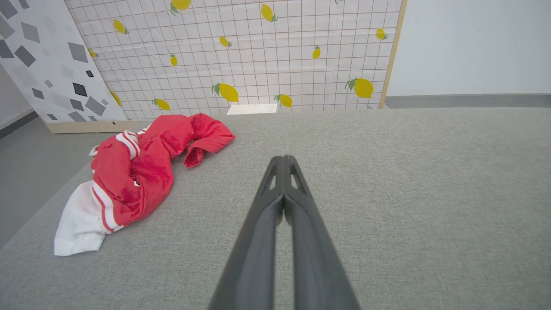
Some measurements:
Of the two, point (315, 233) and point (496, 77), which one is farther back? point (496, 77)
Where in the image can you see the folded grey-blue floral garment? no folded grey-blue floral garment in view
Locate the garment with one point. (137, 172)
